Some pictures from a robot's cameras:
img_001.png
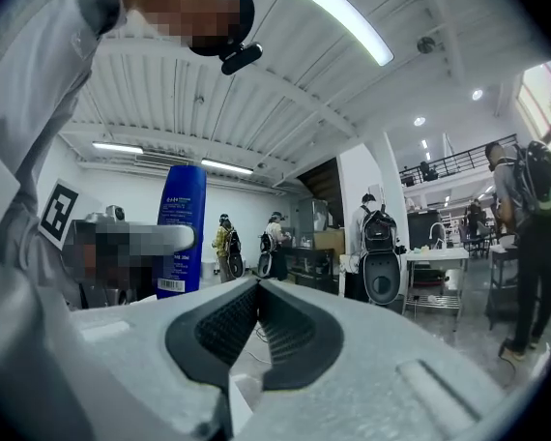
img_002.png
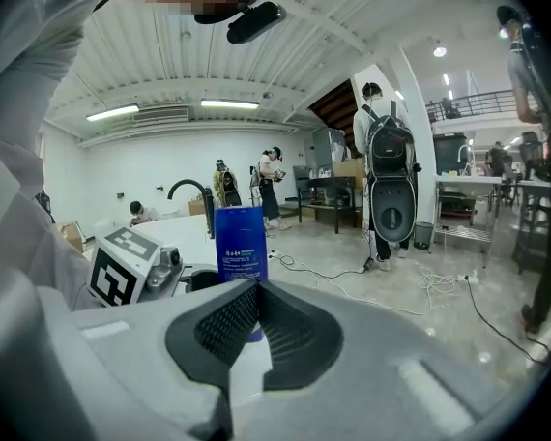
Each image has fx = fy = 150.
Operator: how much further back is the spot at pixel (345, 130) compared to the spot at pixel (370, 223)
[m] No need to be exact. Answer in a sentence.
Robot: Behind the spot at pixel (370, 223), at a greater camera distance, sits the spot at pixel (345, 130), by 1.6 m.
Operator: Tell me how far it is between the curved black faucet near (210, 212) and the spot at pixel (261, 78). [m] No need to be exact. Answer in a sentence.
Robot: The straight-line distance between the curved black faucet near (210, 212) and the spot at pixel (261, 78) is 3.0 m.
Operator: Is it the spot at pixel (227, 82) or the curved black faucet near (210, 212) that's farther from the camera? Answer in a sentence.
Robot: Checking the spot at pixel (227, 82) against the curved black faucet near (210, 212), the farther from the camera turns out to be the spot at pixel (227, 82).
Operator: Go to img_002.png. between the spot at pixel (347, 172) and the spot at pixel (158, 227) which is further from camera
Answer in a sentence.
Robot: Comparing the spot at pixel (158, 227) and the spot at pixel (347, 172), the more distant object is the spot at pixel (347, 172).
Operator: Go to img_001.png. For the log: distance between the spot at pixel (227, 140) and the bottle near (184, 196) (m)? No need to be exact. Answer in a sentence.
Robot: Measured in 3D, the distance from the spot at pixel (227, 140) to the bottle near (184, 196) is 2.9 m.
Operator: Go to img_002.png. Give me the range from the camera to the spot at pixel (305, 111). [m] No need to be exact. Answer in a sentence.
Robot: The distance from the camera to the spot at pixel (305, 111) is 3.1 m.
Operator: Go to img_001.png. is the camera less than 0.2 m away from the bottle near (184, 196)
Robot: yep
